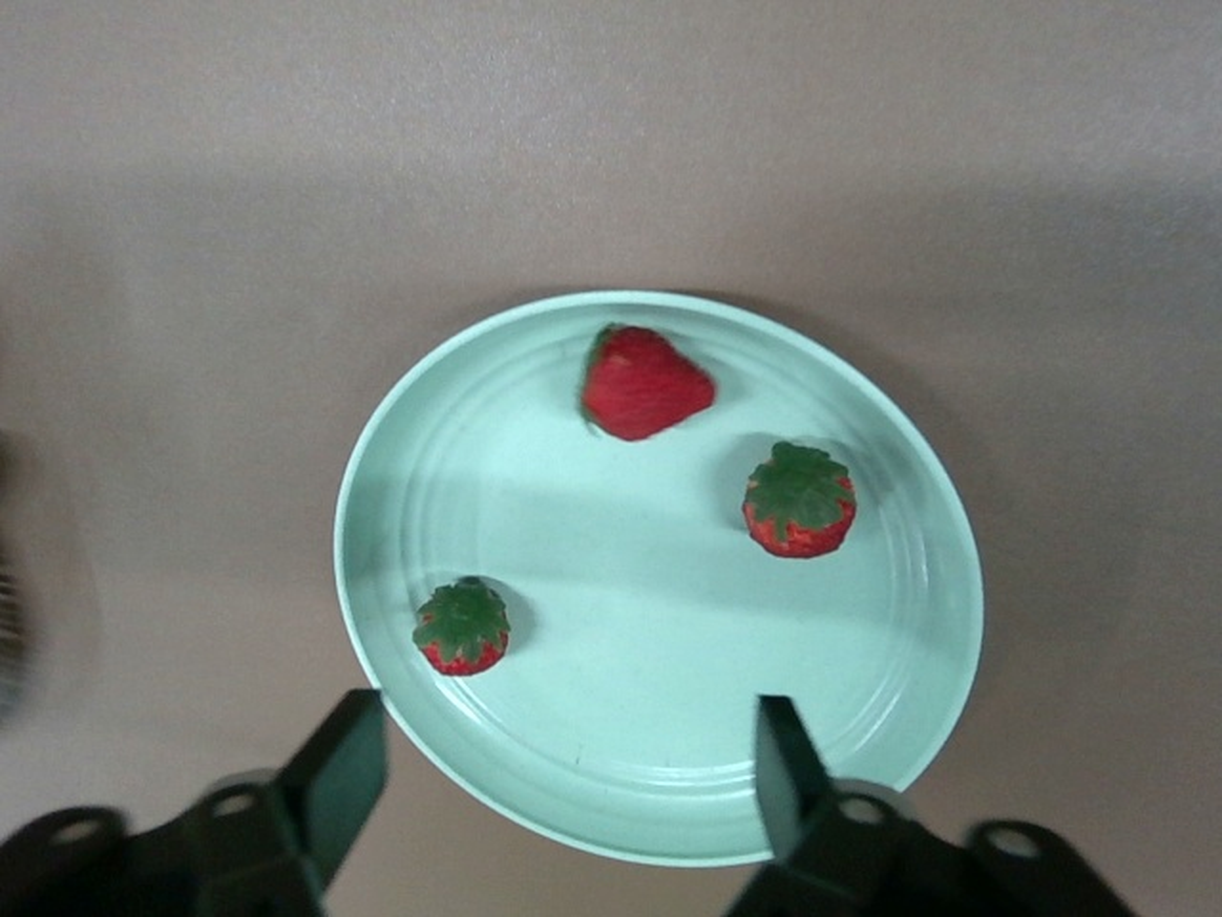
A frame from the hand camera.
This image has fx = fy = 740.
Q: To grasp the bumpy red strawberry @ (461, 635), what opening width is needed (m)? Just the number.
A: 0.030
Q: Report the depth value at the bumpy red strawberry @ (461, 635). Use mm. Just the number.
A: 244
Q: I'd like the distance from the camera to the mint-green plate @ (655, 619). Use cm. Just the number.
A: 25.1
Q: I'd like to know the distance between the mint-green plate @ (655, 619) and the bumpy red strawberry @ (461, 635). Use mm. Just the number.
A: 65
